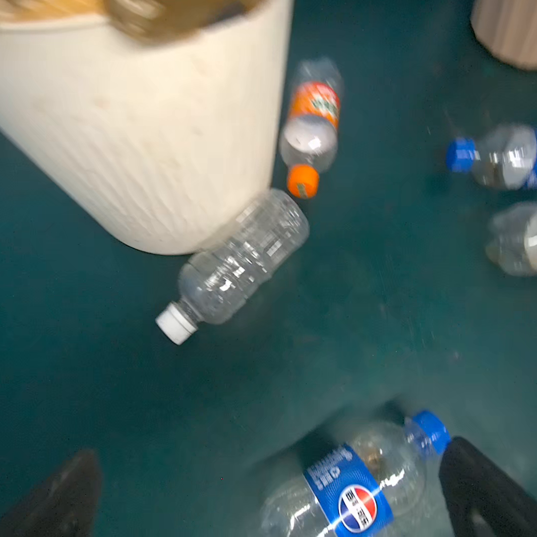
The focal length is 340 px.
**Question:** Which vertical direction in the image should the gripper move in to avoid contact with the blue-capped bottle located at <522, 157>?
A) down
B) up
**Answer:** A) down

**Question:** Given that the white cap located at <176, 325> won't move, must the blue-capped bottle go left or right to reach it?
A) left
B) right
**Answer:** A) left

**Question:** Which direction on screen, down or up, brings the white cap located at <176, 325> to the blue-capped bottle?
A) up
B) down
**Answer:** A) up

